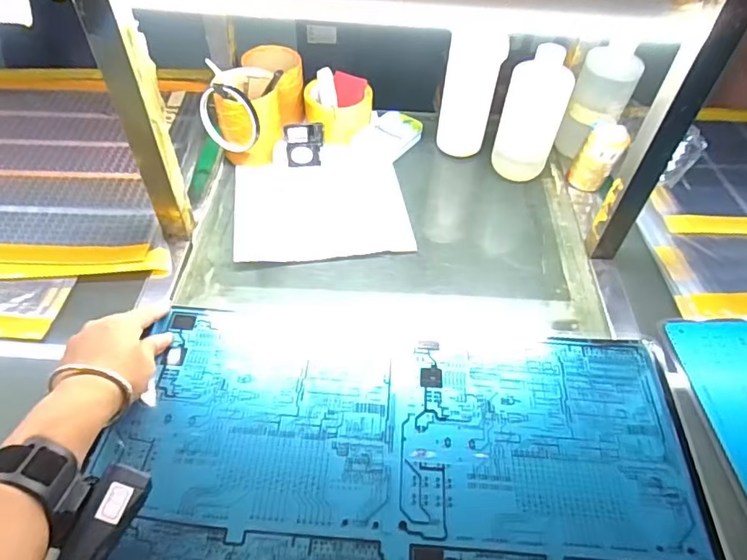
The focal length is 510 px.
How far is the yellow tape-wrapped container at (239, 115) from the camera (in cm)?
68.4
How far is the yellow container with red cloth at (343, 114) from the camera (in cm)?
73.2
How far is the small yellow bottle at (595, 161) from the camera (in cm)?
68.1
